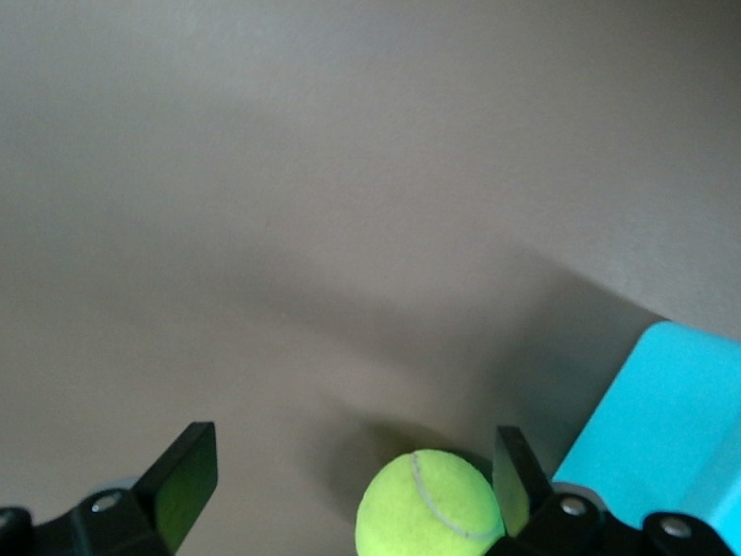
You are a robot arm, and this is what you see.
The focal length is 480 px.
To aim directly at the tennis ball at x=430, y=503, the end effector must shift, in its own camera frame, down.
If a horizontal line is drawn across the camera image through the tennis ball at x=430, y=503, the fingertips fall above it.
